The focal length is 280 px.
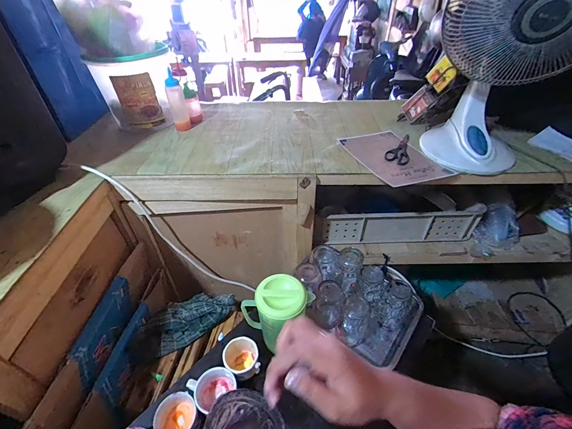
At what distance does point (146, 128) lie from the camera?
0.98 meters

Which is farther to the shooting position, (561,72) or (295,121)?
(295,121)

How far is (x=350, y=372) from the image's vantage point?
0.841 ft

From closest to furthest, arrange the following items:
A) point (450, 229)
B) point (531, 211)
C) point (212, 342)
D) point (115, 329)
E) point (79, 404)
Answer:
point (79, 404) < point (115, 329) < point (212, 342) < point (450, 229) < point (531, 211)

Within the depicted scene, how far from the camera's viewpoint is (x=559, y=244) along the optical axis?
106.8 centimetres

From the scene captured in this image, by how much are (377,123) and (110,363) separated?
1113 millimetres

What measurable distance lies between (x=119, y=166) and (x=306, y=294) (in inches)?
25.78

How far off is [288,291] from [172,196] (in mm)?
456

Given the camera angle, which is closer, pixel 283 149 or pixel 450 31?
pixel 450 31

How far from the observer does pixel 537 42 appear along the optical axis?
1.874ft

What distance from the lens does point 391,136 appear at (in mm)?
957

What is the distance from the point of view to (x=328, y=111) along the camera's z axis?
1.12 meters

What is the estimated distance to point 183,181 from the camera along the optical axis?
2.577ft

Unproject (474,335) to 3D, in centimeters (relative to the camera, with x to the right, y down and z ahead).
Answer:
(94.2, 60.3, 140.5)

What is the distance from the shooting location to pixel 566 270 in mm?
1329

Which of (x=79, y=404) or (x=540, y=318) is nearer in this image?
(x=79, y=404)

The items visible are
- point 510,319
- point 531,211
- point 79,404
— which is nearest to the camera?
point 79,404

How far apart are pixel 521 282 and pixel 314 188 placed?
144.1cm

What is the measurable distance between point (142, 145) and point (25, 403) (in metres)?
0.71

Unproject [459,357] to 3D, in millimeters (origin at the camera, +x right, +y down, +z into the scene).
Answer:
(775, 639, 1255)

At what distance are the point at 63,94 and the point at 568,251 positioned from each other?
1.95 meters

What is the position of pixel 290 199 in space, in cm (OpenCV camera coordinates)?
(1.4, -4.5, 82.6)

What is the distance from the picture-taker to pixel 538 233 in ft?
3.55
